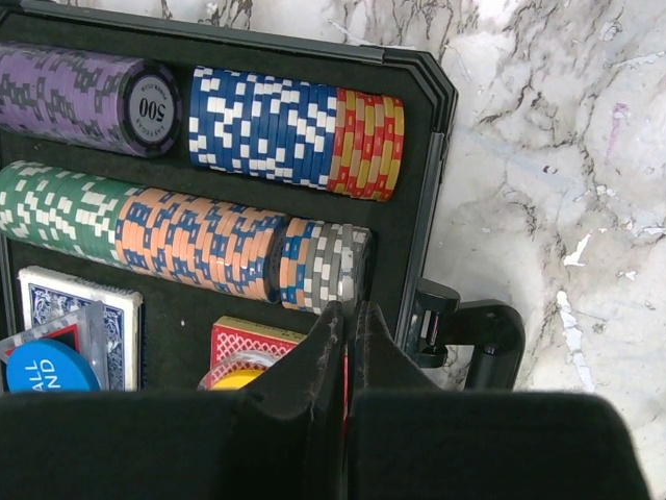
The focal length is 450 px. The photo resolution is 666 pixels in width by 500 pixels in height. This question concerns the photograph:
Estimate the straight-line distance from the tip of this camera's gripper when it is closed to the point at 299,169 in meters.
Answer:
0.059

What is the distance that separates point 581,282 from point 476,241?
55mm

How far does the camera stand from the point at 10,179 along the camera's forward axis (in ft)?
0.693

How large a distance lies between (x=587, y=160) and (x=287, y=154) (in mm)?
135

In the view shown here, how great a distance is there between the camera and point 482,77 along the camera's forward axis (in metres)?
0.200

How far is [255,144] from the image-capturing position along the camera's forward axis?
170mm

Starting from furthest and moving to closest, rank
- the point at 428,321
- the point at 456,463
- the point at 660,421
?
the point at 660,421 > the point at 428,321 > the point at 456,463

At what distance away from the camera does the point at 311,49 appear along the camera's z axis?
0.167 m

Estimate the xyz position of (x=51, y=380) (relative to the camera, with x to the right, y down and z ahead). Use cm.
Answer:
(-13.2, 6.1, 22.3)

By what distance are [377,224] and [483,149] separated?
7.1cm

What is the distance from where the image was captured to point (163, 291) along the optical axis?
8.55 inches

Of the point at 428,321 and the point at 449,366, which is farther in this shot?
the point at 449,366

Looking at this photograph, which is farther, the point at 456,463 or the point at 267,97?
the point at 267,97

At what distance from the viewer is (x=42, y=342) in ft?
0.725

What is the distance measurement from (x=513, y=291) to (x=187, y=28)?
0.611 feet

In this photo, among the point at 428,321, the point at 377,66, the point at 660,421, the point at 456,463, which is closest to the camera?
the point at 456,463

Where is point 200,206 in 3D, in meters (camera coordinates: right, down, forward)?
(-0.054, -0.018, 0.192)

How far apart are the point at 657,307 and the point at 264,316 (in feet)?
0.609

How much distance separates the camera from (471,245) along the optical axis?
0.221 meters

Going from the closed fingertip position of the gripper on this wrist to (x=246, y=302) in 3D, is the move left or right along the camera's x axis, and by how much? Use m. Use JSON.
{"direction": "left", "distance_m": 0.046}

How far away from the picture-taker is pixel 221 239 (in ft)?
0.600

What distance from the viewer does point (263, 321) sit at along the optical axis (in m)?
0.205

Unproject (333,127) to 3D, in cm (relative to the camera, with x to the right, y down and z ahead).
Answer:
(0.0, -4.3, 16.0)

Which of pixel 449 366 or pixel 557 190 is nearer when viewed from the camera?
pixel 557 190

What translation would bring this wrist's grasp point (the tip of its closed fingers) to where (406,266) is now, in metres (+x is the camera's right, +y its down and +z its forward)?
(0.022, -0.014, 0.030)

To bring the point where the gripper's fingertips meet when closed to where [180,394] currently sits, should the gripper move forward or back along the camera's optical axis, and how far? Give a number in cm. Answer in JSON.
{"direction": "back", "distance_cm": 11.4}

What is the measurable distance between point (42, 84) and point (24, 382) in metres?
0.145
